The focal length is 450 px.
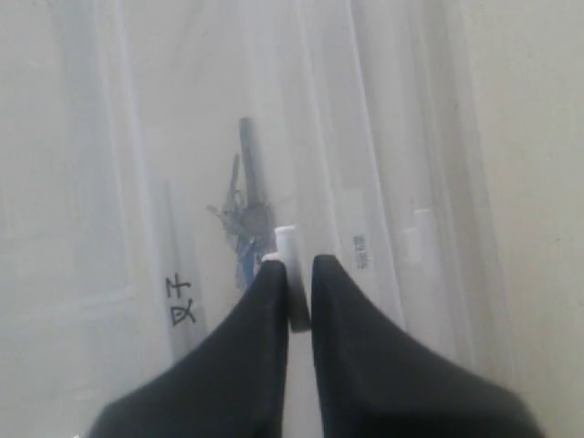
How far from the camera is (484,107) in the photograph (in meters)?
0.188

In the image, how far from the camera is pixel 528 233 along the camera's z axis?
0.173 m

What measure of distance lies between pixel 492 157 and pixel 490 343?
0.080 metres

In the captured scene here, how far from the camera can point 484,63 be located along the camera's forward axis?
0.186 m

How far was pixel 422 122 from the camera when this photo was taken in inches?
8.76

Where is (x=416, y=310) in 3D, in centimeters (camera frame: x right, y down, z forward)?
(6.4, 5.6, 22.7)

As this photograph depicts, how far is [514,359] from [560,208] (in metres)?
0.067

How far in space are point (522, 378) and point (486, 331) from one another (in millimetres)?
22

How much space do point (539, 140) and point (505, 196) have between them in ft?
0.086

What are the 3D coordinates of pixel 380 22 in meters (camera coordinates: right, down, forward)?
(0.048, -0.094, 0.240)

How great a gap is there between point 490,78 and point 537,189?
4.9cm

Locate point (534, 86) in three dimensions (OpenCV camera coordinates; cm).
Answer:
(8.9, -4.1, 16.6)

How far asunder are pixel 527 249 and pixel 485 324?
4.2cm

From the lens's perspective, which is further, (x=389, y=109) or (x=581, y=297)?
(x=389, y=109)

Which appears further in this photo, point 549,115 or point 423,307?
point 423,307

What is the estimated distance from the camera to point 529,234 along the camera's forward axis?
173mm

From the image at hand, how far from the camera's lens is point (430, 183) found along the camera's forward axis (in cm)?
22.1

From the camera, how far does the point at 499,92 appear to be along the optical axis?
0.180m

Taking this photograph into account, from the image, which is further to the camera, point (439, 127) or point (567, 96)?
point (439, 127)

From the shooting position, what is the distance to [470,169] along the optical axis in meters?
0.198

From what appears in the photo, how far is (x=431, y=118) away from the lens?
0.217 meters
